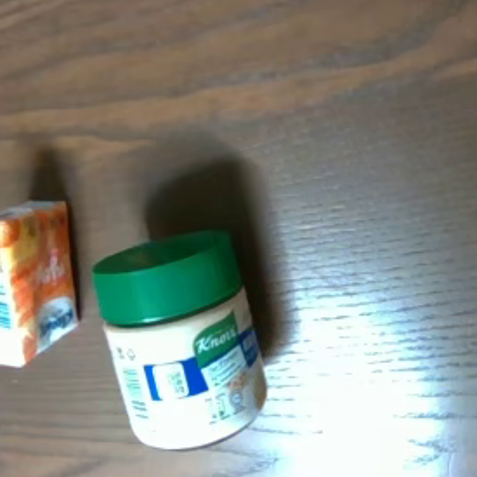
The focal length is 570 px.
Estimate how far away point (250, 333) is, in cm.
25.4
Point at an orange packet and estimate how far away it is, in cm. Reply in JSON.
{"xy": [18, 240], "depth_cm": 27.5}
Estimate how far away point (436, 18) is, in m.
0.238
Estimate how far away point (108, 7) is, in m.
0.279
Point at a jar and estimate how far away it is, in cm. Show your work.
Pixel: (172, 302)
Endpoints: (113, 359), (251, 325)
Size in the image = sqrt((251 - 113)^2 + (359 - 325)^2) = 142 px
Actual size: about 6.1 cm
Depth = focal length * actual size / size in the image = 570 * 6.1 / 142 = 24.5 cm
